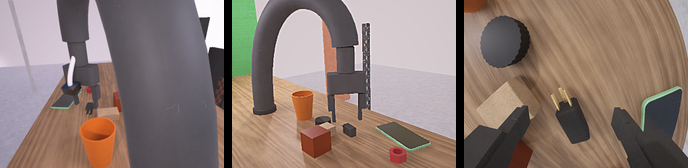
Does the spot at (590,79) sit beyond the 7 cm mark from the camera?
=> Yes.
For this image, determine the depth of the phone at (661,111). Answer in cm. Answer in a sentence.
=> It's 12.8 cm away.
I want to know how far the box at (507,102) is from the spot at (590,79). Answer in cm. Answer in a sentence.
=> My estimate is 8.9 cm.
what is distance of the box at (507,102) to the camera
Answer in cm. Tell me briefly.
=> Depth: 9.9 cm.
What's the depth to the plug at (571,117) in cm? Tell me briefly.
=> 10.3 cm, roughly.
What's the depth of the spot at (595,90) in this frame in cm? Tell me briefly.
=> Approximately 12.6 cm.
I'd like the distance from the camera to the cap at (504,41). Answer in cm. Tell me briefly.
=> Somewhere near 8.7 cm.
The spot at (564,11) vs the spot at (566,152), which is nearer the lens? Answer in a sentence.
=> It's the spot at (564,11).
